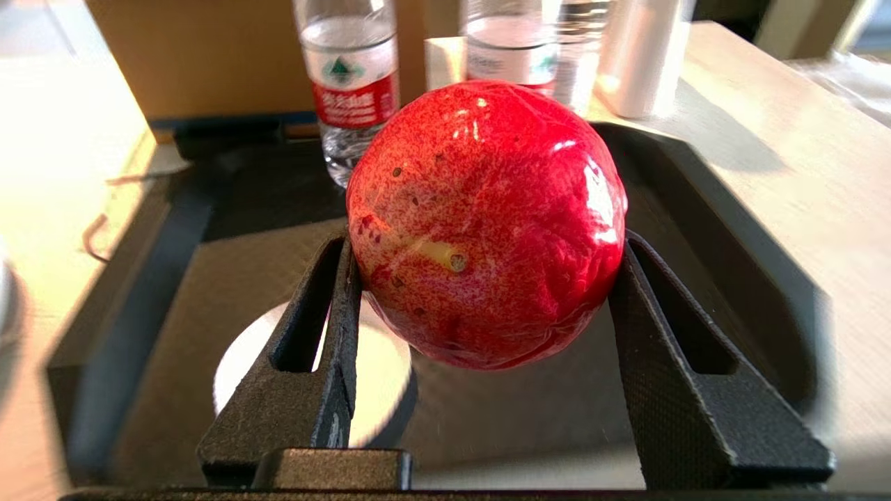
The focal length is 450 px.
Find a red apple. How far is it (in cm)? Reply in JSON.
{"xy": [486, 223], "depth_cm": 8.5}
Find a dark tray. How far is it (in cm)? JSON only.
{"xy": [138, 291], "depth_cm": 28.0}
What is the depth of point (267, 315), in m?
0.267
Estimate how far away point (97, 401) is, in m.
0.234
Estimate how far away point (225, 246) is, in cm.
33.7
